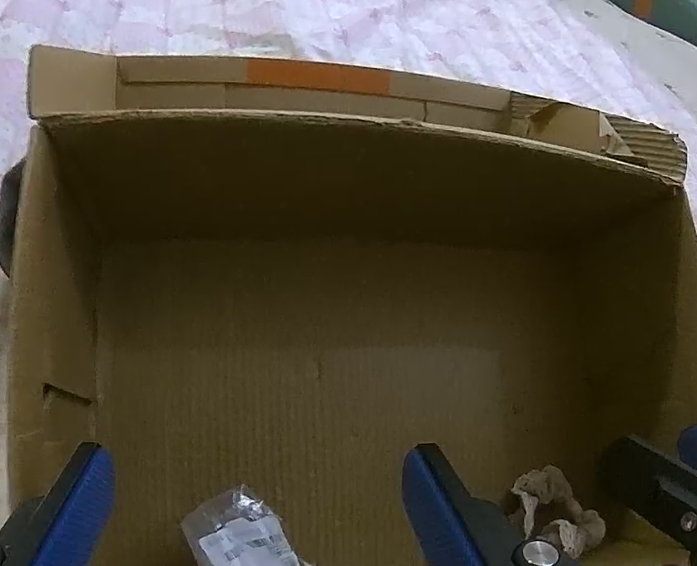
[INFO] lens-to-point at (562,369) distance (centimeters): 28.0
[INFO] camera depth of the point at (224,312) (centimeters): 23.5
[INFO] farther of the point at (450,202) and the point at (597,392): point at (597,392)
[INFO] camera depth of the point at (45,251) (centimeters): 13.9
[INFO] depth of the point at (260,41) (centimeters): 47.0
